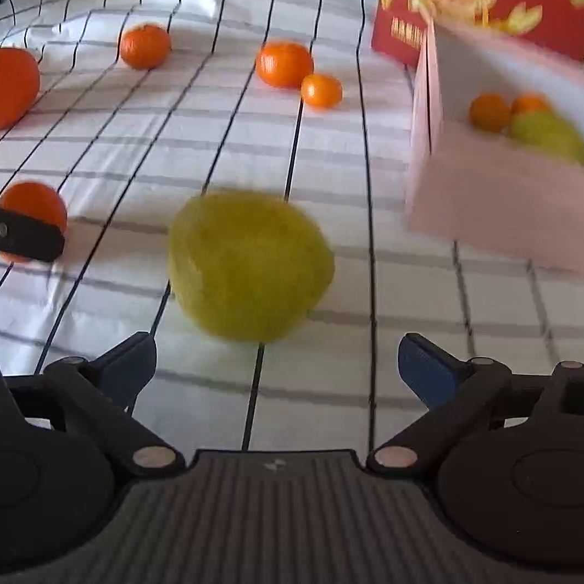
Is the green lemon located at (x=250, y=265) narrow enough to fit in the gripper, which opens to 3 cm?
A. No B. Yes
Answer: A.
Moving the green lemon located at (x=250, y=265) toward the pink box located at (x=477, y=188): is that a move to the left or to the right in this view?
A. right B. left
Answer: A.
